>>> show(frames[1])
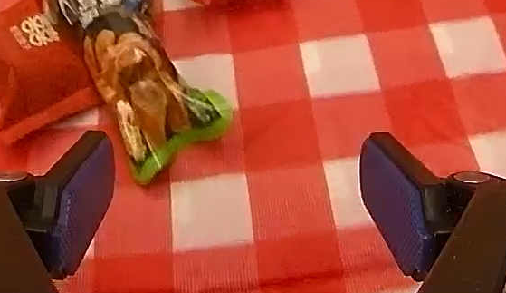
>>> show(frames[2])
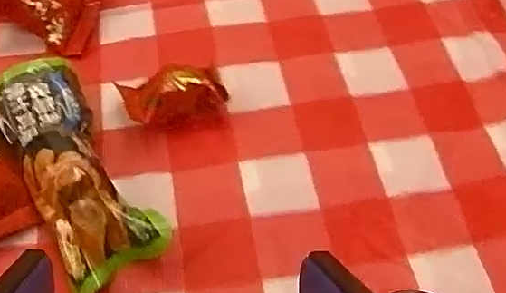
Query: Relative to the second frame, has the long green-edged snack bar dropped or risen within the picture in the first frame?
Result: Risen.
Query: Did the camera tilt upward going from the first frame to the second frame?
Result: Yes.
